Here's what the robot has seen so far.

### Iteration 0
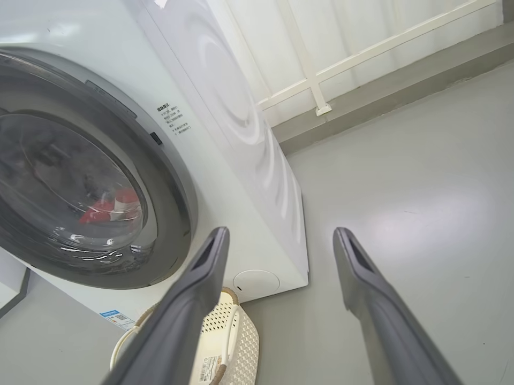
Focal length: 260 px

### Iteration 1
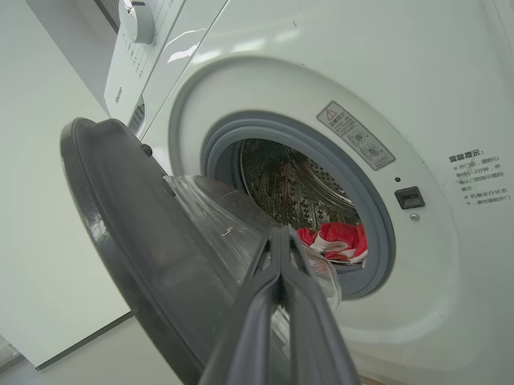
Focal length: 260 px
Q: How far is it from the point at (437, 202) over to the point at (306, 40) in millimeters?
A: 177
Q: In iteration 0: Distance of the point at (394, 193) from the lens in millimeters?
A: 717
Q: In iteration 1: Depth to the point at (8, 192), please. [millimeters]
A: 1177
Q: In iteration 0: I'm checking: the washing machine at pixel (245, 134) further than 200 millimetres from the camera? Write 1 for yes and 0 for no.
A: 1
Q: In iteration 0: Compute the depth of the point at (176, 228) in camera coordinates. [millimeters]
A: 457
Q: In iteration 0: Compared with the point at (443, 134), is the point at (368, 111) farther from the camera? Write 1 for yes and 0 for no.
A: 1
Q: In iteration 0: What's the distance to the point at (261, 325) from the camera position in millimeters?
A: 624
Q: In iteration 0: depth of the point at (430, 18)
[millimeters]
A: 1013
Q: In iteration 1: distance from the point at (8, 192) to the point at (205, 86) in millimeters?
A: 1342
